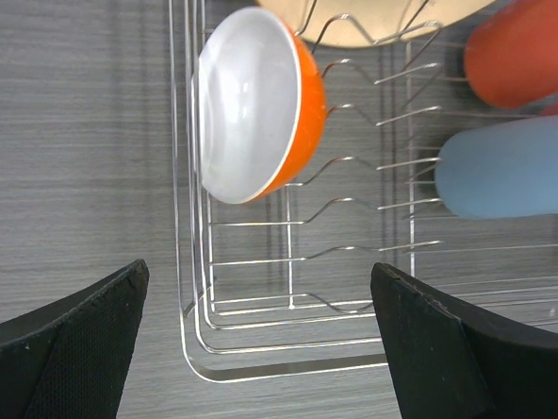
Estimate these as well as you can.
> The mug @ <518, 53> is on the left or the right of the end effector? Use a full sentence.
The mug @ <518, 53> lies to the gripper's right.
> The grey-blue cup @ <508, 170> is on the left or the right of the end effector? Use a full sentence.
The grey-blue cup @ <508, 170> lies to the gripper's right.
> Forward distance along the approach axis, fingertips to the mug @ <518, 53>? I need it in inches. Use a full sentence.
The mug @ <518, 53> lies ahead of the gripper tips, along the gripper axis, by 7.5 in.
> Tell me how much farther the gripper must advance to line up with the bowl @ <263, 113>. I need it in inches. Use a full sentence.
Counting only the direction the gripper points, the bowl @ <263, 113> is ahead of the jaw tips by 5.0 in.
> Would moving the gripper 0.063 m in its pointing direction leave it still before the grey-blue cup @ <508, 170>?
Yes
